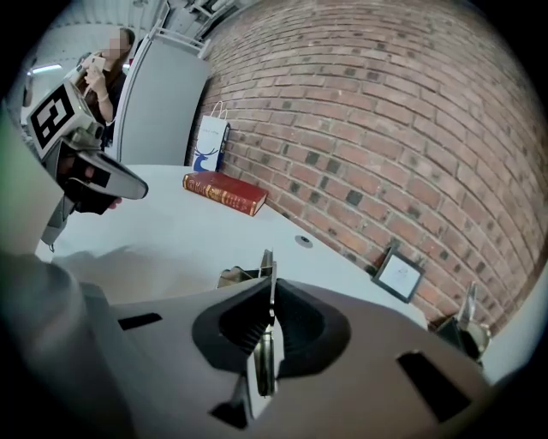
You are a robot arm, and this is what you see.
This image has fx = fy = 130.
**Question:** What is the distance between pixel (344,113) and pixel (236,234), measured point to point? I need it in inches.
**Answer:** 18.5 in

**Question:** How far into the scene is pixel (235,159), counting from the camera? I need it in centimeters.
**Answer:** 61.2 cm

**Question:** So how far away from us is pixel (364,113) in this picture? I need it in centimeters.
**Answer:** 27.6 cm

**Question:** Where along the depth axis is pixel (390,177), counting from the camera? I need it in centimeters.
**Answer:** 27.7 cm

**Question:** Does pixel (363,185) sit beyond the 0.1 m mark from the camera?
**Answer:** yes

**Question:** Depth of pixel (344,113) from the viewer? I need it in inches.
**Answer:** 12.1 in

